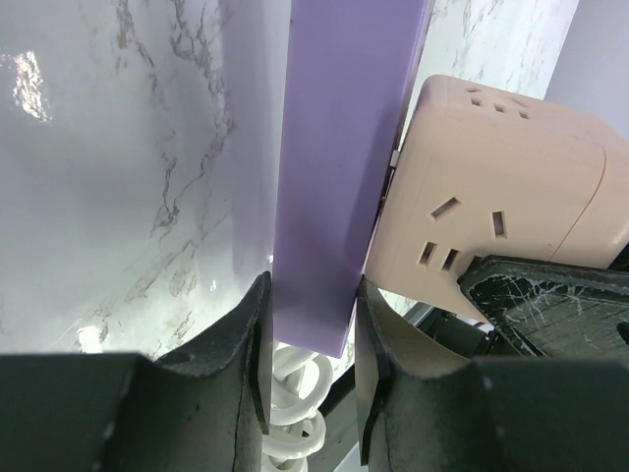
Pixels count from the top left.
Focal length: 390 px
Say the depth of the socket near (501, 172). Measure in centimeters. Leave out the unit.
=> 8.7
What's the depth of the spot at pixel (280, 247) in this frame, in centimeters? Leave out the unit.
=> 12.7
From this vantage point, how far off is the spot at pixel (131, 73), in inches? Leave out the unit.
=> 4.2
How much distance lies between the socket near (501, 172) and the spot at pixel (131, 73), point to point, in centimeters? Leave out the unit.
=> 10.2
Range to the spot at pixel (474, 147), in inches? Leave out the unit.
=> 3.4
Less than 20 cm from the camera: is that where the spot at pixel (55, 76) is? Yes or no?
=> yes
